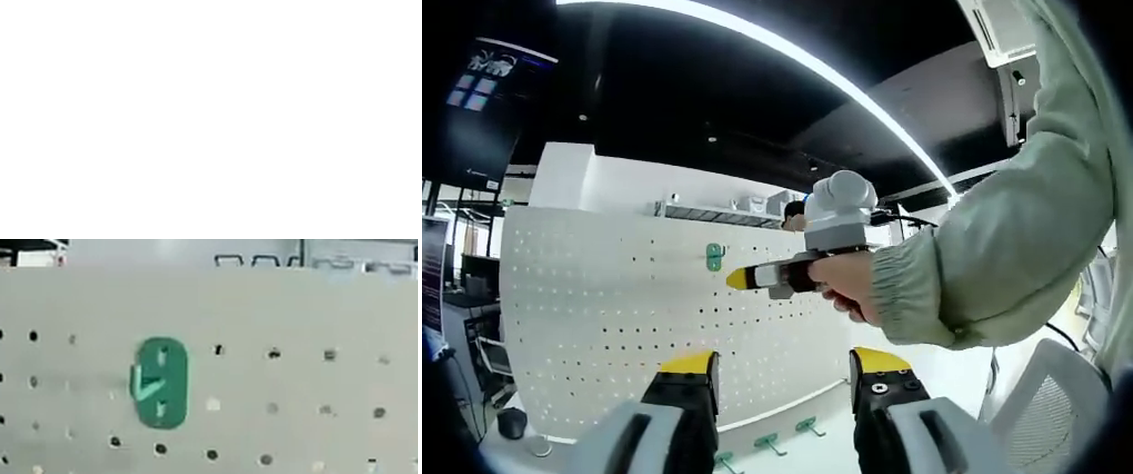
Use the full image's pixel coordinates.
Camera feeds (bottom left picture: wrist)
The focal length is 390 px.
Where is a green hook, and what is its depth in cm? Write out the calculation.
Pixel: (160, 383)
Edges: (159, 337), (159, 429)
Apparent size = 429 - 337 = 92 px
True size ≈ 4.4 cm
Distance = focal length × true size / apparent size = 390 × 4.4 / 92 = 18.7 cm
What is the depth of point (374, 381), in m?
0.166
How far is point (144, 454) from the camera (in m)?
0.187
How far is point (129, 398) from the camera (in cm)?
18.7
